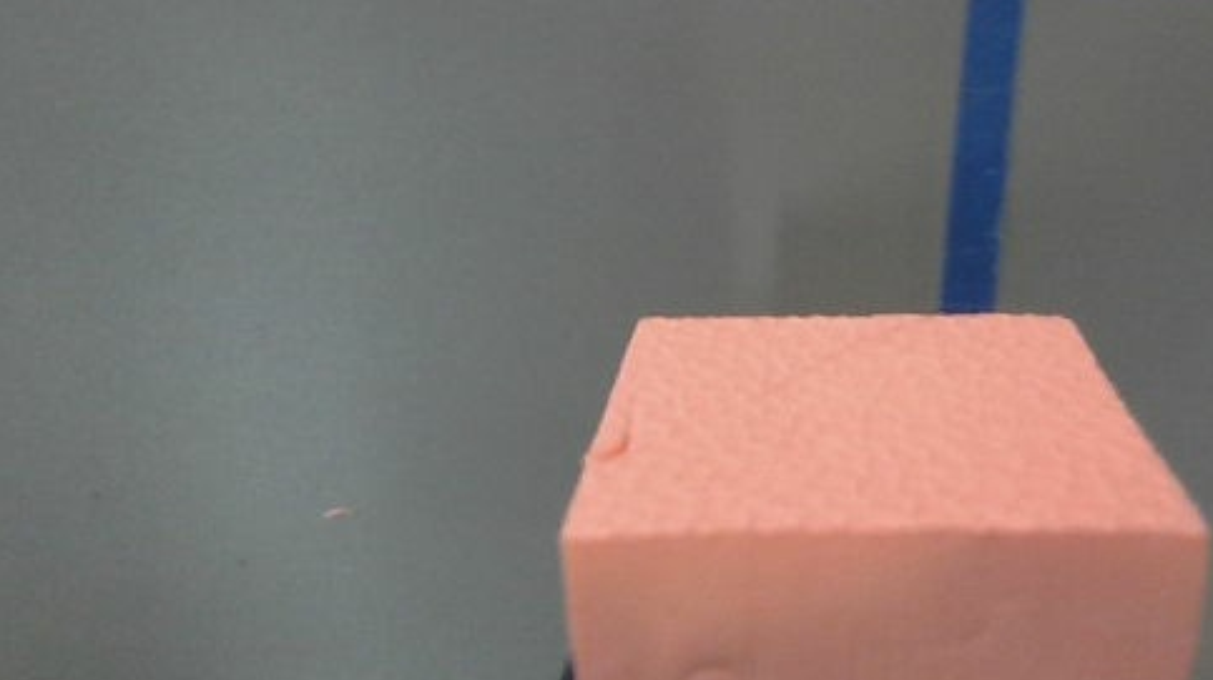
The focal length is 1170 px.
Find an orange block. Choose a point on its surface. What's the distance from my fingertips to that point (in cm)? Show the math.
Where the fingertips would meet: pixel (850, 642), depth ~ 16.0 cm
Orange block: pixel (882, 543), depth ~ 10.9 cm
Ahead = object depth - fingertip depth = 10.9 - 16.0 = -5.1 cm
Right of the fingertips ~ -0.1 cm
Down from the fingertips ~ -2.8 cm
Total distance = sqrt(ahead**2 + right**2 + down**2) = sqrt((-5.1)**2 + (-0.1)**2 + (-2.8)**2) = 5.8 cm
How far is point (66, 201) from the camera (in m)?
0.207
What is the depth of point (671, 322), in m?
0.158
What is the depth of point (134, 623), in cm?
21.5
